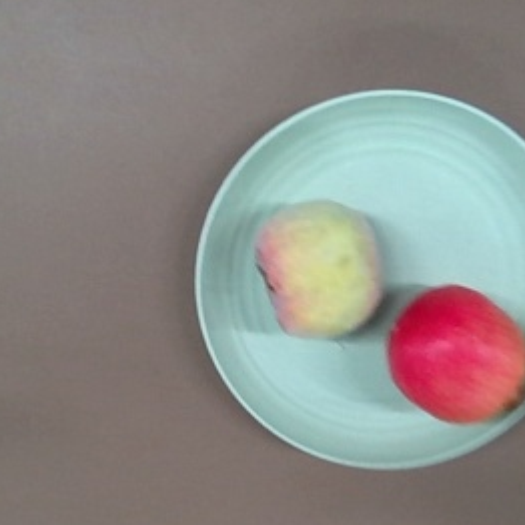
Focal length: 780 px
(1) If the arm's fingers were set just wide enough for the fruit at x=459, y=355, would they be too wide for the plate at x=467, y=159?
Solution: No.
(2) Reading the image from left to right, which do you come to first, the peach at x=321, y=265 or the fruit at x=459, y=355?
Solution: The peach.
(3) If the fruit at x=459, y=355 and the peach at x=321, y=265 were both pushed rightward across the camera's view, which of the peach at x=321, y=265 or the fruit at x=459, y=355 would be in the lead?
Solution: The fruit.
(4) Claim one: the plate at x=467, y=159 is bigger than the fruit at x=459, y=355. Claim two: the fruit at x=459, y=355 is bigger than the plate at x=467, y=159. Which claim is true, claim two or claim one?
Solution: Claim one.
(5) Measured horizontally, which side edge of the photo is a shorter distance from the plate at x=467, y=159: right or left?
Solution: Right.
